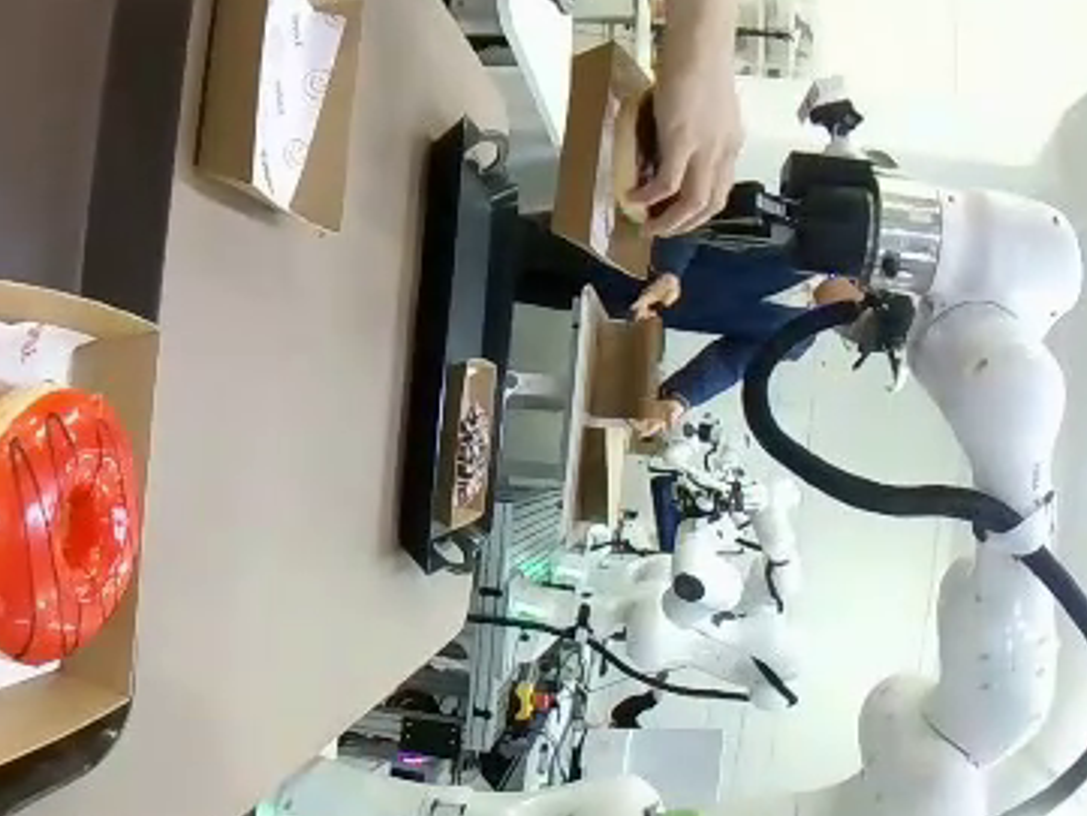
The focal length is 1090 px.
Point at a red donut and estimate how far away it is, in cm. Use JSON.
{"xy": [31, 510], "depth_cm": 32.4}
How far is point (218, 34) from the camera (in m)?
0.48
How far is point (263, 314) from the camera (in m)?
0.61
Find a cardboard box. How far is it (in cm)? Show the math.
Location: (471, 380)
Opposite edges: (459, 529), (477, 358)
Apparent span = √((477 - 459)² + (529 - 358)²) = 172 px
Real span ≈ 15.5 cm
Depth = focal length × real span / apparent span = 1090 × 15.5 / 172 = 98.2 cm
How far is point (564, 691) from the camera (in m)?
3.15
